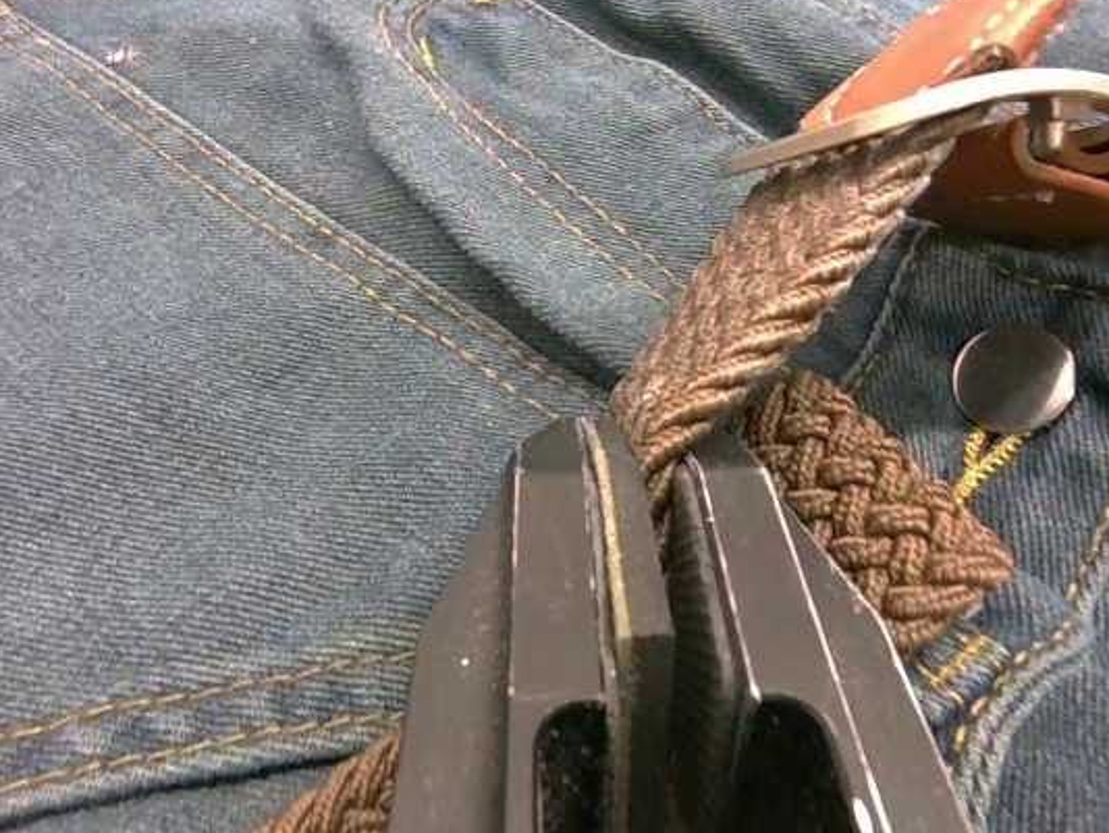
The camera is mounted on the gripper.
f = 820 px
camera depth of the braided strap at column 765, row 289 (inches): 3.3
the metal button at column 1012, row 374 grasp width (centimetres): 1.6
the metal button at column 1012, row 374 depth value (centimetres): 10.8
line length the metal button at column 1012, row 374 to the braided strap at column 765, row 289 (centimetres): 4.7
